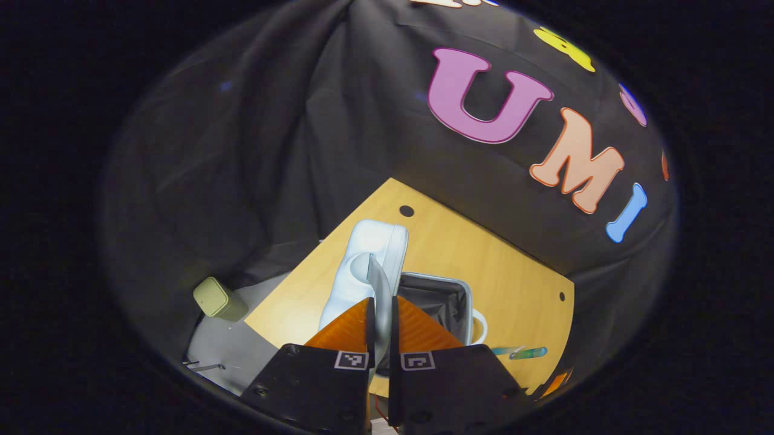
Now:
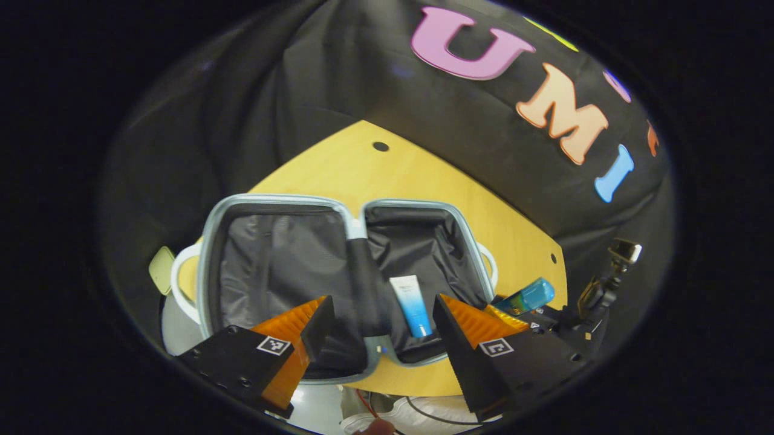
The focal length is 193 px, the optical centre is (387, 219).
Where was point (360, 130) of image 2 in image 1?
[389, 192]
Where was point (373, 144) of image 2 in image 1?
[400, 208]
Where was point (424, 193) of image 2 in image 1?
[445, 256]
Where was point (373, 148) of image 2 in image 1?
[400, 213]
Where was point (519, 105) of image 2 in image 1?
[532, 167]
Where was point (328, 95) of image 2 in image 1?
[356, 153]
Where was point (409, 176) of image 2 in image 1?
[433, 240]
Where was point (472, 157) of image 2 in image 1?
[489, 215]
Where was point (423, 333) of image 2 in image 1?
hidden
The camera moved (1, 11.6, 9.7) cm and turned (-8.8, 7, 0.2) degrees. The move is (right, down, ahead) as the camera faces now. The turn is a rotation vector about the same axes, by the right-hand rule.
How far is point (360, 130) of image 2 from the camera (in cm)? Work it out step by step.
Same point in image 1: (389, 192)
Lens distortion: too large to triangulate
Depth ≈ 58.9 cm
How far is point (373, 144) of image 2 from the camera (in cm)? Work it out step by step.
Same point in image 1: (400, 208)
Lens distortion: too large to triangulate
Depth ≈ 56.1 cm
